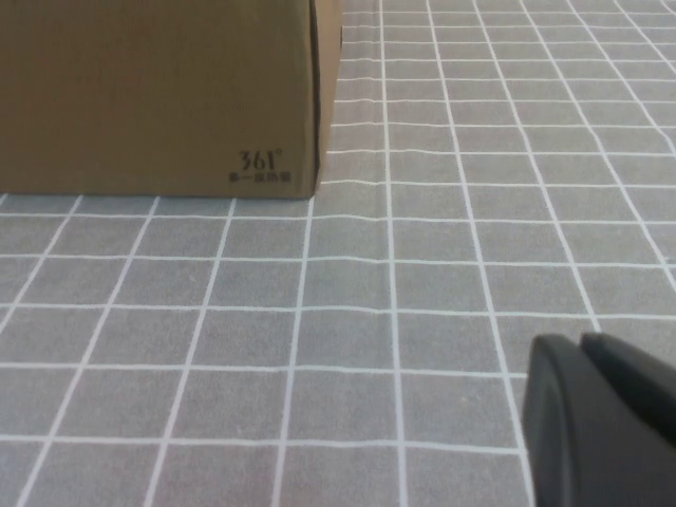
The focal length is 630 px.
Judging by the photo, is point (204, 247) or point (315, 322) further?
point (204, 247)

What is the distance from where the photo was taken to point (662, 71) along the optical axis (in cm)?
53.9

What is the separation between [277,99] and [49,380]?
185 millimetres

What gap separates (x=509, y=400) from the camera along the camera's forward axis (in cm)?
27.9

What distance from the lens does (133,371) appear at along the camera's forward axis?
0.966 ft

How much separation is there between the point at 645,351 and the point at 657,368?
9.02 inches

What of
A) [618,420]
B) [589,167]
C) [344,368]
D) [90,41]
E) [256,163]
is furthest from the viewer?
[589,167]

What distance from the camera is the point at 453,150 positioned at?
445mm

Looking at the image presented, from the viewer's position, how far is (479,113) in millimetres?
487

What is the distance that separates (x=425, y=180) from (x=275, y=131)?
0.109m

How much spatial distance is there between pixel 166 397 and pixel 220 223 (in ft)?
0.427

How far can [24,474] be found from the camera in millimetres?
254

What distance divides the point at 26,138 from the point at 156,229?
9.4 centimetres

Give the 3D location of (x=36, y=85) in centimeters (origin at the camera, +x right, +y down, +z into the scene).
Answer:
(-16.2, -9.8, 35.5)

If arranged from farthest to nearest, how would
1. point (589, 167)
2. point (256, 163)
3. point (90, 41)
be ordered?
point (589, 167) → point (256, 163) → point (90, 41)

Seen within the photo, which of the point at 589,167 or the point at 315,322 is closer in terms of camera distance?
the point at 315,322

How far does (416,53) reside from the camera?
578mm

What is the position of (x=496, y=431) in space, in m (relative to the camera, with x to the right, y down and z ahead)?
(0.070, 0.071, 0.267)

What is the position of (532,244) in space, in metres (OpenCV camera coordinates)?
(0.116, -0.010, 0.363)

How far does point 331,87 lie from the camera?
0.450m

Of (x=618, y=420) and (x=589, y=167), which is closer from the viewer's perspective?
(x=618, y=420)

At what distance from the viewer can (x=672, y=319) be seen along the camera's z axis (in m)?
0.316

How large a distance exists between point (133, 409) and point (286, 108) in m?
0.180
